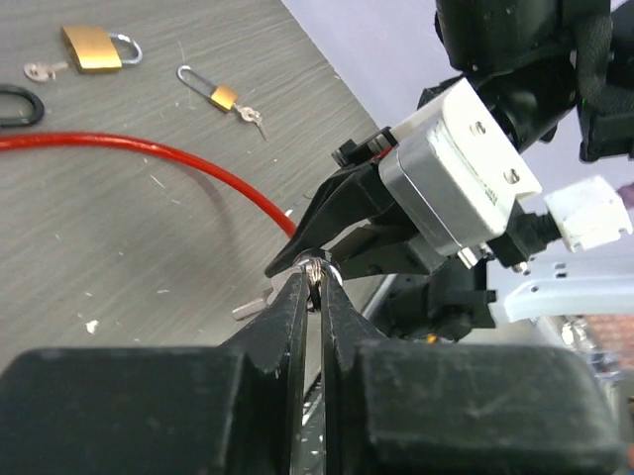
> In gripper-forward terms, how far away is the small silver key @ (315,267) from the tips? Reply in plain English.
Along where the gripper points, the separation between its tips and the small silver key @ (315,267) is 0.5 inches.
